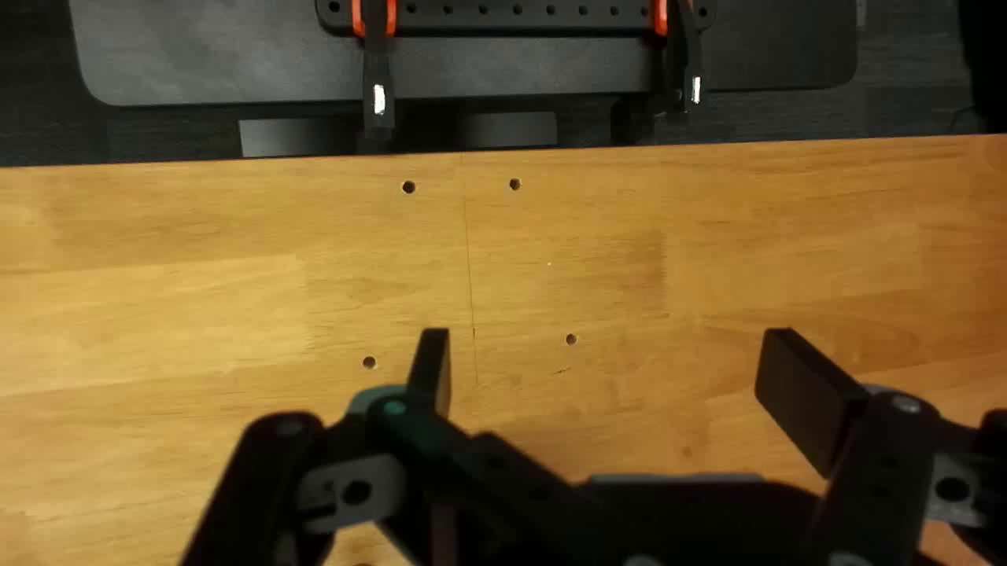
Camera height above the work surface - 43.0 centimetres
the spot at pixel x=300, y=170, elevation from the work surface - 0.0 centimetres
